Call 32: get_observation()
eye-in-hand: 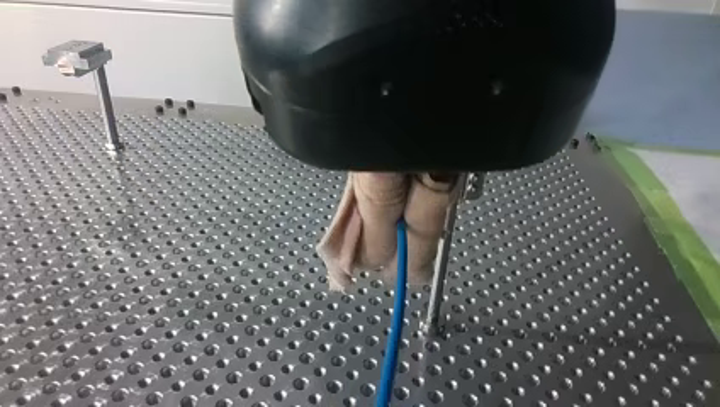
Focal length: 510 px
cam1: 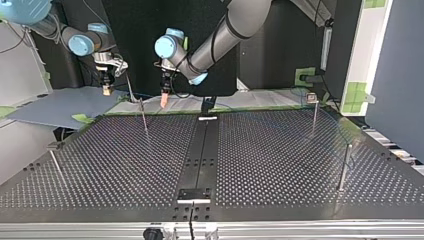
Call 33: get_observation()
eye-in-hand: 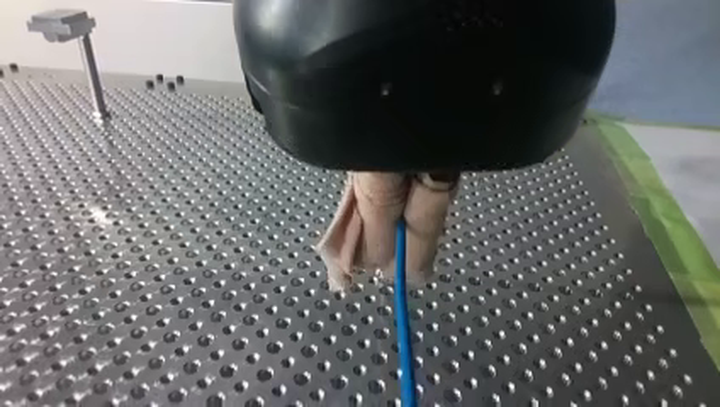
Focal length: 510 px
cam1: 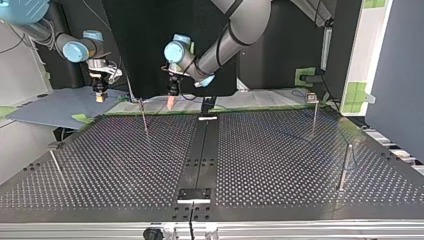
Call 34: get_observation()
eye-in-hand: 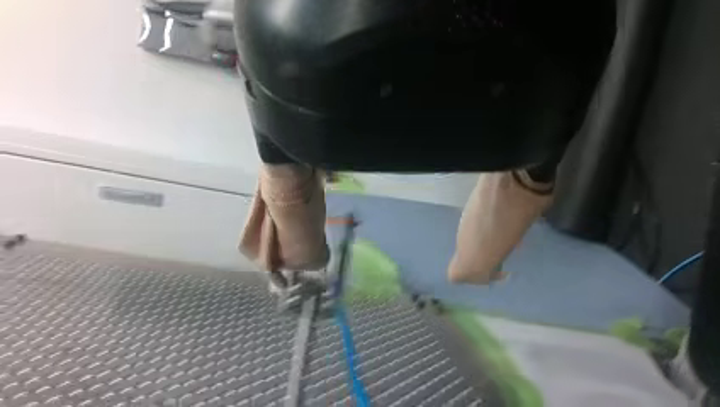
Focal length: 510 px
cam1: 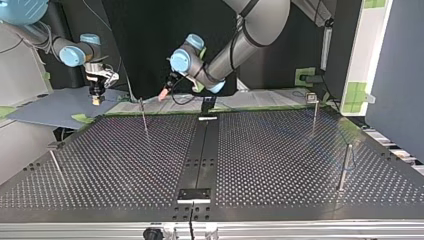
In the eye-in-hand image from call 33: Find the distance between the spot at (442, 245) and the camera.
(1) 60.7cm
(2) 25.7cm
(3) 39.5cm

3

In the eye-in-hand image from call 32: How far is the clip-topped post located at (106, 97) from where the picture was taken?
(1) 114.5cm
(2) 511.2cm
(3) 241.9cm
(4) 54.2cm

4

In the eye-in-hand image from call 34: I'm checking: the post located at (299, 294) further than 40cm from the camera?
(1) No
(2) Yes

1

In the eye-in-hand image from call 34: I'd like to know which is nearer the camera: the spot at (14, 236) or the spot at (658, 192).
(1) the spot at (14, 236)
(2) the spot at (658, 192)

1

